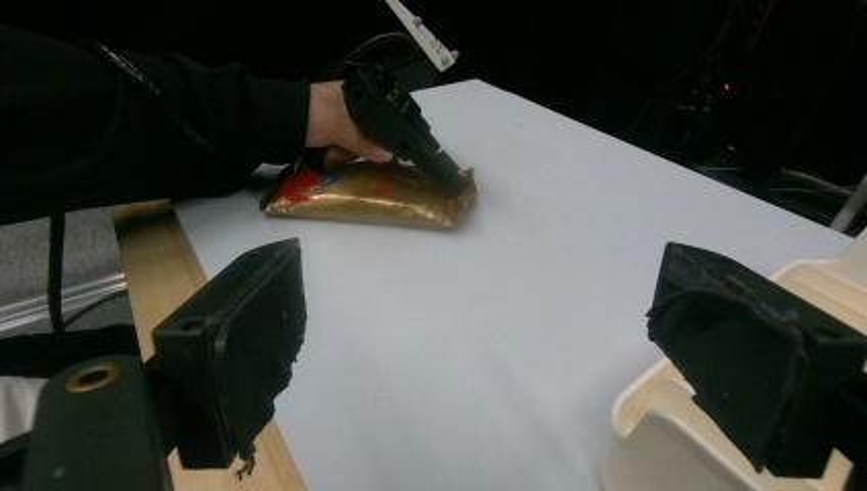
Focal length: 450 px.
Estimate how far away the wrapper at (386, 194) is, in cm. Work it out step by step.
Real span ≈ 18.6 cm
Edges: (273, 187), (475, 200)
Span in the image = sqrt((475 - 273)^2 + (200 - 187)^2) = 202 px
Distance from the camera = focal length * real span / span in the image = 450 * 18.6 / 202 = 41.4 cm
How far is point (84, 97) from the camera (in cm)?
30.8
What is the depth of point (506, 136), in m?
0.559
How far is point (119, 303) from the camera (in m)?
1.193
